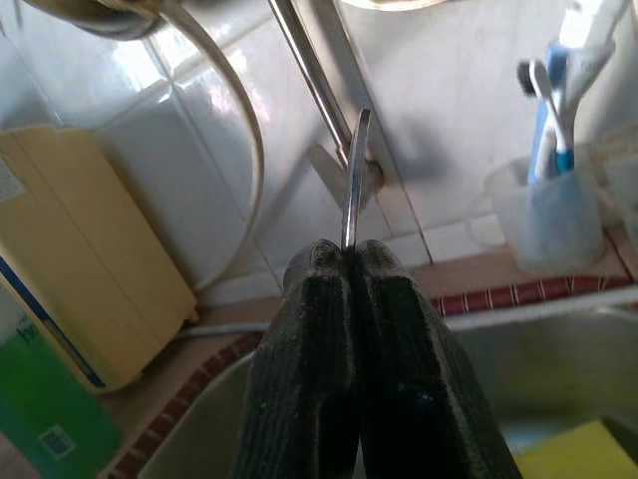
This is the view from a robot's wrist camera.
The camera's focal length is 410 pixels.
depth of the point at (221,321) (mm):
491
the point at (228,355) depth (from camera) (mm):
428
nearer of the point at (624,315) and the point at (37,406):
point at (624,315)
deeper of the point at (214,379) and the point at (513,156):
point at (214,379)
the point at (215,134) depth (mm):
432
